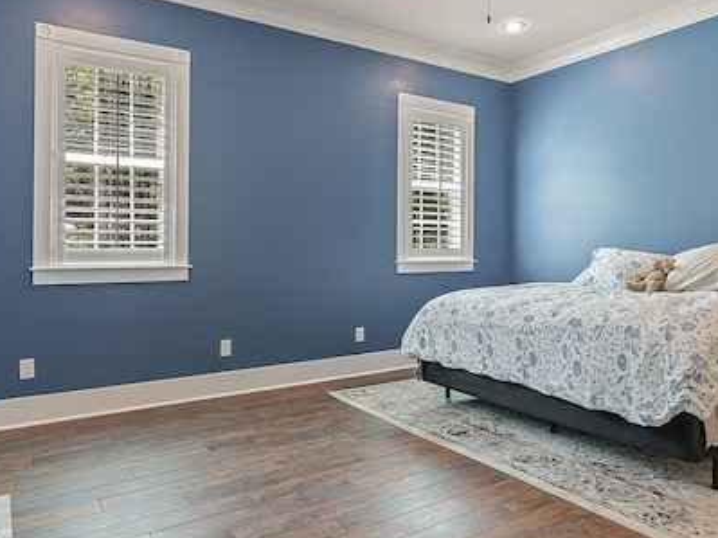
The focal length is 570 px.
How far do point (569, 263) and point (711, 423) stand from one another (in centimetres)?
294

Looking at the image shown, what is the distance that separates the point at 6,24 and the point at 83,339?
192 cm

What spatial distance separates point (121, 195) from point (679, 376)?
130 inches

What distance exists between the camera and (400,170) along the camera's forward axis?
195 inches

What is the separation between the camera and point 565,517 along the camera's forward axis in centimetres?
227

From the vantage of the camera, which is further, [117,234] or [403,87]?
[403,87]

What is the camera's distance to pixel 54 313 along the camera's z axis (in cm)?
356

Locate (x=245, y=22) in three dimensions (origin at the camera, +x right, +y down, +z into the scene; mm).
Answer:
(-825, -1807, 4148)

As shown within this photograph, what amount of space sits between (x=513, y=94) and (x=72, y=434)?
4817 millimetres

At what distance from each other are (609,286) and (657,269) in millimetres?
368

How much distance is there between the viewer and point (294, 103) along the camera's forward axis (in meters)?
4.37

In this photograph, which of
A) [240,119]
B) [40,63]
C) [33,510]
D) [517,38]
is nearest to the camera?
[33,510]

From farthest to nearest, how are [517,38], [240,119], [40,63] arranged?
[517,38] → [240,119] → [40,63]

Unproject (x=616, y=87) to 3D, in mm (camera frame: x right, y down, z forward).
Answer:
(2190, -1548, 4721)

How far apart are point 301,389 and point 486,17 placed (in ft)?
10.5

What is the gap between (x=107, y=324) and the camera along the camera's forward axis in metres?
3.71

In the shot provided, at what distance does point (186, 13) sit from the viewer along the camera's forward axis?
154 inches

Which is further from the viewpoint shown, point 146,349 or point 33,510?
point 146,349

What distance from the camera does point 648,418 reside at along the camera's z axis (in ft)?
8.03

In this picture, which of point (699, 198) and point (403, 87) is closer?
point (699, 198)

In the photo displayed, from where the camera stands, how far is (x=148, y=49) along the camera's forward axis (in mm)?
3761

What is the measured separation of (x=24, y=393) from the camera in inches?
137

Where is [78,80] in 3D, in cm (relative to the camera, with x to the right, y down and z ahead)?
(-174, -118, 357)
